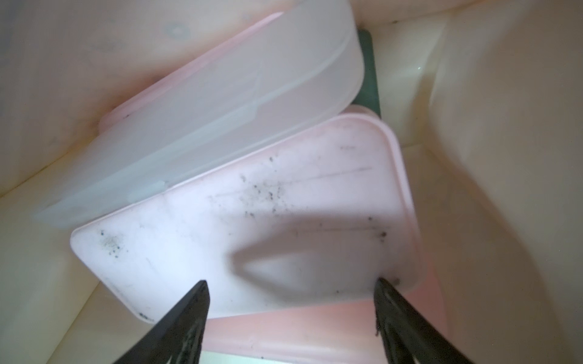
### Compute the depth of the spot at pixel (432, 162) in camera coordinates.
160 mm from the camera.

### How far is the spot at pixel (432, 162) located from the spot at pixel (134, 83)?
Estimated: 231 mm.

### What's the camera's distance to the spot at pixel (134, 83)?
That's 147 mm.

### In this picture, how far from the camera is the spot at pixel (431, 178)?
It's 158 mm away.

### Tell me the distance from the viewpoint to the spot at pixel (81, 51).
The spot at pixel (81, 51) sits about 112 mm away.

